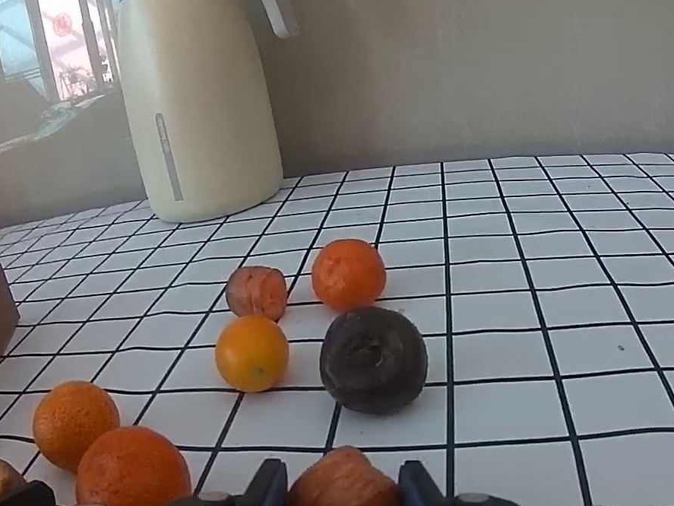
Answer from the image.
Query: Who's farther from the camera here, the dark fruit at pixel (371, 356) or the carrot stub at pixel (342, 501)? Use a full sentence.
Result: Of the pair the dark fruit at pixel (371, 356) and the carrot stub at pixel (342, 501), the one farther out is the dark fruit.
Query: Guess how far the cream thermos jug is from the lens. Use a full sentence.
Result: In this image, the depth of the cream thermos jug is roughly 430 mm.
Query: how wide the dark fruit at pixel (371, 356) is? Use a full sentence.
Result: Width-wise, the dark fruit at pixel (371, 356) comes in at 43 mm.
